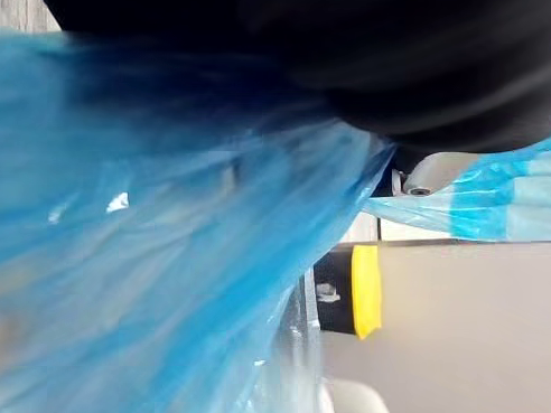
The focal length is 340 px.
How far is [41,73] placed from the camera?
5.68 inches

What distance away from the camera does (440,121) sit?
58 millimetres

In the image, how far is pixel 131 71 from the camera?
107mm

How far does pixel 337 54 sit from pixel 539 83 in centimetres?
3.0

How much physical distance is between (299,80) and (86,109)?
106 millimetres

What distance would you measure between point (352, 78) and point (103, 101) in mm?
106

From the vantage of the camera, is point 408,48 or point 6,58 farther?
point 6,58

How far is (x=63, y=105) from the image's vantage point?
0.146 metres

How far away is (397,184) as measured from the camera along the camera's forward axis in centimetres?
10.1

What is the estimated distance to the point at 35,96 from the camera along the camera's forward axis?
0.504ft

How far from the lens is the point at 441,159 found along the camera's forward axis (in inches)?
3.35

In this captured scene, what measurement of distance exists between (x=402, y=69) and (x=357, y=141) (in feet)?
0.159

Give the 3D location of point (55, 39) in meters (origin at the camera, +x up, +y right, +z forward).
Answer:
(0.065, -0.086, 0.132)

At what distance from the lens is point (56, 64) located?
134 mm

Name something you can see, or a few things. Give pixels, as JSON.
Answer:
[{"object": "blue bag", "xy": [128, 306]}]

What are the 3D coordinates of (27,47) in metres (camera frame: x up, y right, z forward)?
(0.069, -0.108, 0.147)

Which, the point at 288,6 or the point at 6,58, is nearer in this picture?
the point at 288,6
